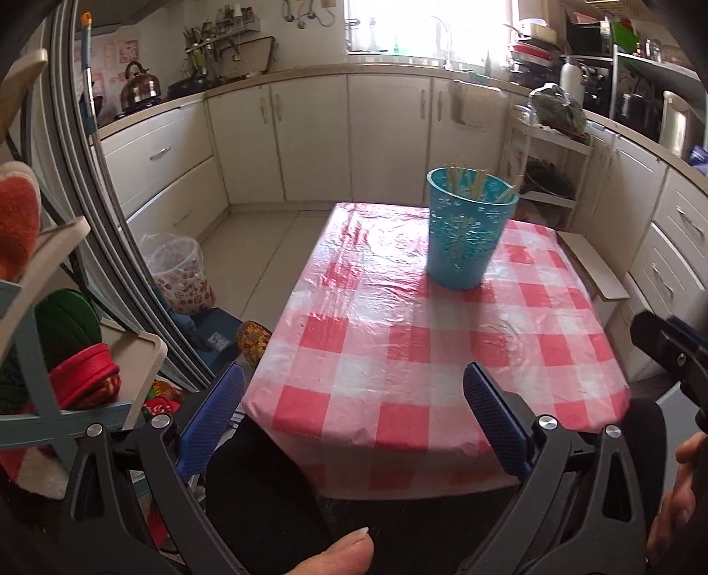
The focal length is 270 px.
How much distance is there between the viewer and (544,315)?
1.155 feet

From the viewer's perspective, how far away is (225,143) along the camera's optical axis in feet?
3.917

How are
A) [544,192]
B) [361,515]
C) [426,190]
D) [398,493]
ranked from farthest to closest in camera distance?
[426,190] > [544,192] > [361,515] > [398,493]

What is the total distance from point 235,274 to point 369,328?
952 mm

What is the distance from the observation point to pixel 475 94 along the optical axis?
0.793m

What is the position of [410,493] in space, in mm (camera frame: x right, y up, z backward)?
(82, -286, -292)

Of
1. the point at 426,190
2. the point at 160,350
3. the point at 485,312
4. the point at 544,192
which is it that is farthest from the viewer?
the point at 426,190

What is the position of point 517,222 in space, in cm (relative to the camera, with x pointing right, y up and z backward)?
(39.0, 15.3, -54.6)

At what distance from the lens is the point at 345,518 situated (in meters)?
0.470

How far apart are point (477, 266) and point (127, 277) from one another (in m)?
0.570

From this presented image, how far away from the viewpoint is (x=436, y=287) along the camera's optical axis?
0.410 m

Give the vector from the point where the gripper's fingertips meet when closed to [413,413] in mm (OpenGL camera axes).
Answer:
(66, -100, -134)

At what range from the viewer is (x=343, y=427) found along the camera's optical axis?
10.04 inches

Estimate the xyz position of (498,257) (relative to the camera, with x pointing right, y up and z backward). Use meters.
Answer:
(0.278, 0.058, -0.462)

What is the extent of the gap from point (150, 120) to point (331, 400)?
121.3 centimetres

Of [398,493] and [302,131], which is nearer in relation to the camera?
[398,493]

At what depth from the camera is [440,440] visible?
238mm

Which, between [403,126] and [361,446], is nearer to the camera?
[361,446]

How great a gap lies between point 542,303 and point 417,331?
0.232m

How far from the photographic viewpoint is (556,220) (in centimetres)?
103.8

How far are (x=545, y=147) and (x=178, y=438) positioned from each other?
1494 mm

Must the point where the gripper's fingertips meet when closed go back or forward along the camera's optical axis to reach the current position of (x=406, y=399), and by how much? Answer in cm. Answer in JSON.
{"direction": "forward", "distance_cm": 14.8}

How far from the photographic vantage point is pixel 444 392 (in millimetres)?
281

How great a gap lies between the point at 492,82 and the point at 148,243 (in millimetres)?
1546

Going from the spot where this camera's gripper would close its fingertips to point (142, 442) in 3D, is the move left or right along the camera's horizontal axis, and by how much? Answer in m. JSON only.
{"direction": "left", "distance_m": 0.061}

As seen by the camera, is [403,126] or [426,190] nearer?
[403,126]

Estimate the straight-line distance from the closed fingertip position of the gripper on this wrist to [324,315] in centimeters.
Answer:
24.5
